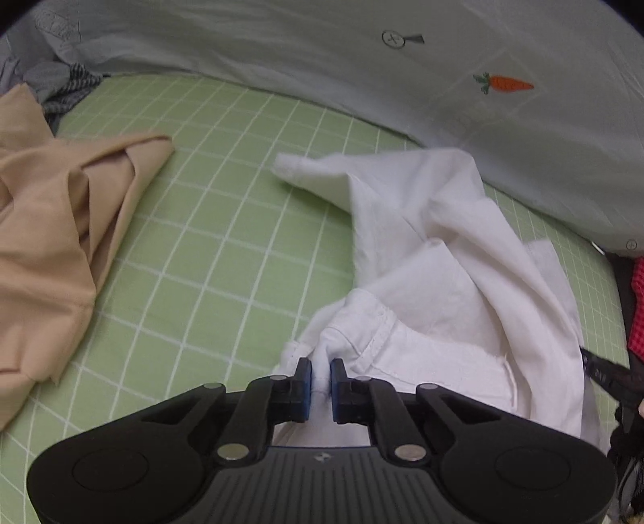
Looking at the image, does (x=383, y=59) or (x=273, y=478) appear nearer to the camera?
(x=273, y=478)

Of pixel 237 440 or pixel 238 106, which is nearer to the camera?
pixel 237 440

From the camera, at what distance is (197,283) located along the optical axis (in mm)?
227

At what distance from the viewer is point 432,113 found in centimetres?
30.2

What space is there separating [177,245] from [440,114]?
326 mm

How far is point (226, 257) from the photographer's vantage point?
9.51 inches

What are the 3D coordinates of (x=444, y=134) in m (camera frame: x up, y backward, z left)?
(0.188, -0.318, -0.162)

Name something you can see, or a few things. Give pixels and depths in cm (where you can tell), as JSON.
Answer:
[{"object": "crumpled white cotton garment", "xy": [434, 258]}, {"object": "carrot-print quilt", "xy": [442, 80], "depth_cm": 25.7}, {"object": "green checked sheet", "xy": [225, 226], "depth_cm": 25.4}, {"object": "tan cloth", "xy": [60, 226]}]

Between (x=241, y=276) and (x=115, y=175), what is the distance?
0.489 ft

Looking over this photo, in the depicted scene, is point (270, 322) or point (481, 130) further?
point (481, 130)

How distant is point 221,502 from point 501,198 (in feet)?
1.433

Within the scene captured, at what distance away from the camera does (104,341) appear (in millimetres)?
189

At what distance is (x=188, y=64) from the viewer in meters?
0.346

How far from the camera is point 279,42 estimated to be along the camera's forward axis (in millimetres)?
293

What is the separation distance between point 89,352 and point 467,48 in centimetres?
44.6

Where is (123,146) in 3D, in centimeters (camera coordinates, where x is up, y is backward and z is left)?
(12.8, -21.5, 18.1)

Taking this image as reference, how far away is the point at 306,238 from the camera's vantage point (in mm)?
266

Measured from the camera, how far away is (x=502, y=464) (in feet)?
0.151
